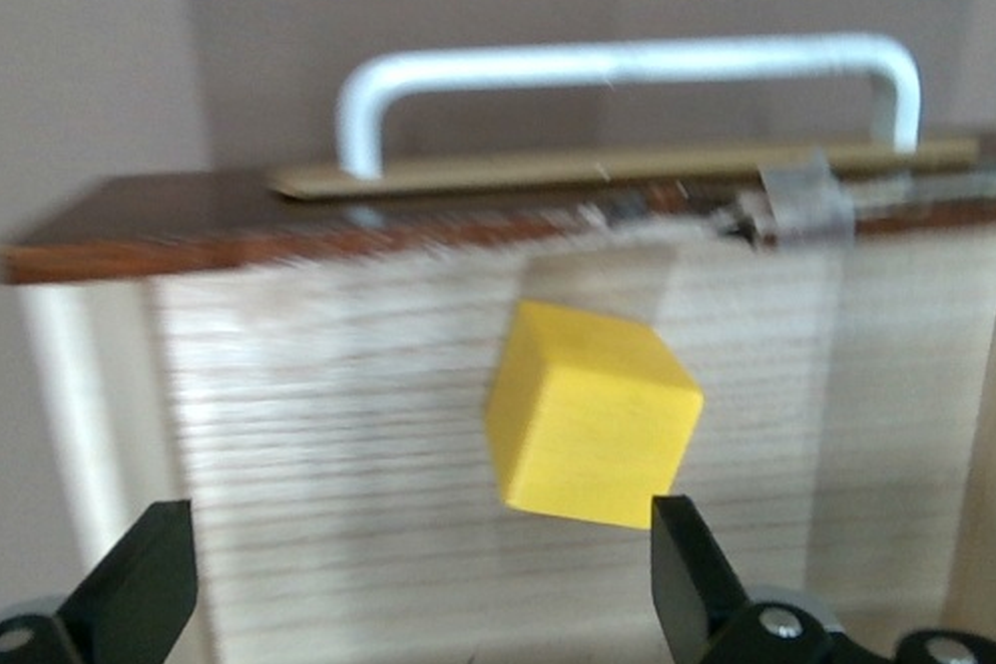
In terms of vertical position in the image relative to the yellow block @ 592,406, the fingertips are further down.
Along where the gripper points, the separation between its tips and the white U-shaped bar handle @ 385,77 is 5cm.
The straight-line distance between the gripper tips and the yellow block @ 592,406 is 7cm.
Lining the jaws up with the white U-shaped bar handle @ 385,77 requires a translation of 1cm to the left and 9cm up.
